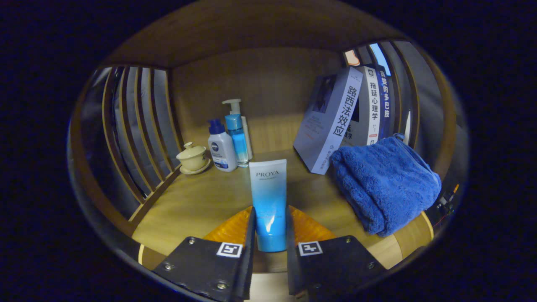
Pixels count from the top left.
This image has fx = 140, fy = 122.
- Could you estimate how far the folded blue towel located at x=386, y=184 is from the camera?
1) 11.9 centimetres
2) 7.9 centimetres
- 1)
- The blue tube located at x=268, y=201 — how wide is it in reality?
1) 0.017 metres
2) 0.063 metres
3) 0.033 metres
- 3)
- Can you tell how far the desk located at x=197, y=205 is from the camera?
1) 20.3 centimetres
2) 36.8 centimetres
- 1)
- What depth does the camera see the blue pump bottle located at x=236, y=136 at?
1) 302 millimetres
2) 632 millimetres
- 1)
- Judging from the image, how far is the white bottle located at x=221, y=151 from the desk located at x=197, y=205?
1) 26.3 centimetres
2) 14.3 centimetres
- 2)
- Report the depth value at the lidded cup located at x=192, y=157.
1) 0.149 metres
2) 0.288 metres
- 2)
